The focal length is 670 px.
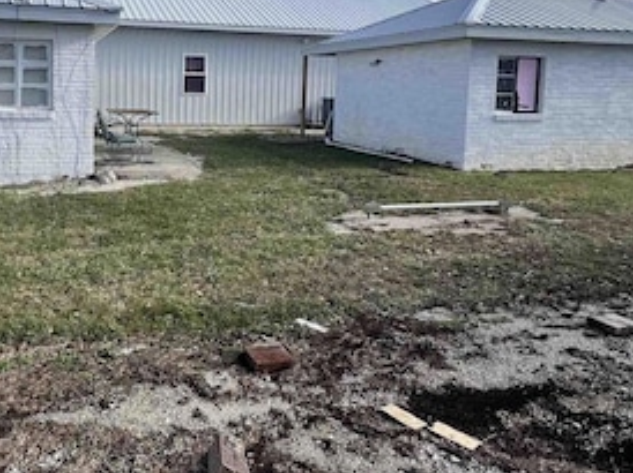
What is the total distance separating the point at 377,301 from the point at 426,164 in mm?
8591

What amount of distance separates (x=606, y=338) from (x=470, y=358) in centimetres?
116

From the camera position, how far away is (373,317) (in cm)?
511

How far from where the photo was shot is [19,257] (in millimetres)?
5754

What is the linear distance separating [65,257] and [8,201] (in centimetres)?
286

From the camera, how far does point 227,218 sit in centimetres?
790

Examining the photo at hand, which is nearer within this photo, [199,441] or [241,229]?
[199,441]

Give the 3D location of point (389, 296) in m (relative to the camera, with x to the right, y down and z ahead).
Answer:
(0.53, 0.44, 5.61)

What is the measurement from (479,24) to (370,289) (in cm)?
800

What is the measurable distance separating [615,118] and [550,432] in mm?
12052

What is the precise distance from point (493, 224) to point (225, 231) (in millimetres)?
3321

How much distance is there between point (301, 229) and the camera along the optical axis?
7639 millimetres

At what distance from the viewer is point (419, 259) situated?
6.80 meters

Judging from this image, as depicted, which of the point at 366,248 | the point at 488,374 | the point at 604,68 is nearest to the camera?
the point at 488,374

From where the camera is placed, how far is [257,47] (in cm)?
2048

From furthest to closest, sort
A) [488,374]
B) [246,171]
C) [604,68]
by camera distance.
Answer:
[604,68], [246,171], [488,374]

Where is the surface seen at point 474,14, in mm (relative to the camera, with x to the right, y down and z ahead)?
(2876, -4169, 12763)

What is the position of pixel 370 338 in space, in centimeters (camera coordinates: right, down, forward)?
(32, 64, 471)

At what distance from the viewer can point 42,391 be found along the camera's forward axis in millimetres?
3489

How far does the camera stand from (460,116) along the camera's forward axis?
42.4 feet

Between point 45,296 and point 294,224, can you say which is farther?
point 294,224

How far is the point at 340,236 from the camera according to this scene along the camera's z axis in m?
7.49

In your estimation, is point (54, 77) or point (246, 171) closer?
point (54, 77)
